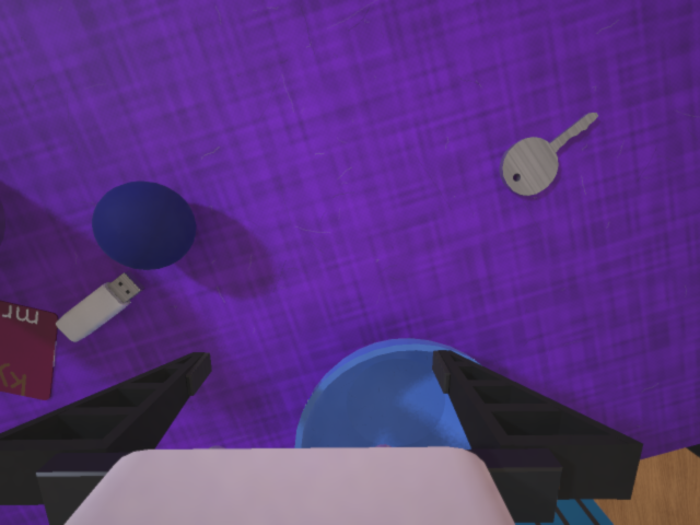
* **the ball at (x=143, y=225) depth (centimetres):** 13
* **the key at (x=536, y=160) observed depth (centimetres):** 16
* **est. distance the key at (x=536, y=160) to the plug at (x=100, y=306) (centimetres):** 23
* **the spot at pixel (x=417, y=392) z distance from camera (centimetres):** 19
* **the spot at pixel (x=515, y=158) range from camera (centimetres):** 16
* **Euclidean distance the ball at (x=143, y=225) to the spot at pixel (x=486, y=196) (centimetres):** 16
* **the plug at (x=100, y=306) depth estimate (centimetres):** 17
